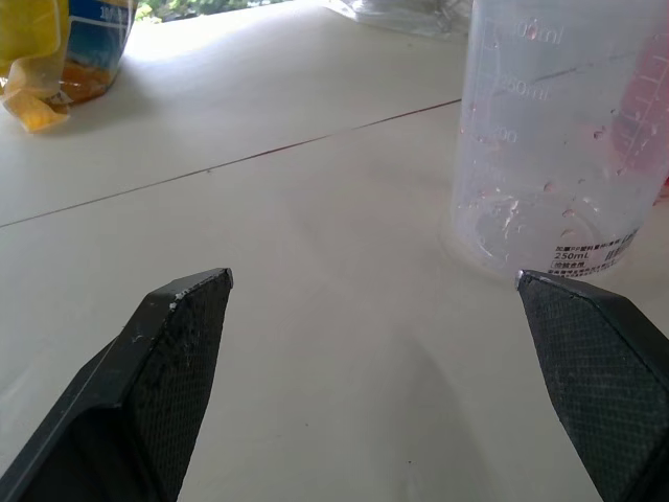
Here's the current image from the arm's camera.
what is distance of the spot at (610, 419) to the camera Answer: 6.4 centimetres.
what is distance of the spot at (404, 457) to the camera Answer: 11.5 centimetres.
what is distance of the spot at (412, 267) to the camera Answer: 17.3 centimetres.
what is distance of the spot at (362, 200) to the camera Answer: 21.1 centimetres.
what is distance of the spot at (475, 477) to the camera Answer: 10.8 centimetres.
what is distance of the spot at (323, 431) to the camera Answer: 12.1 centimetres.
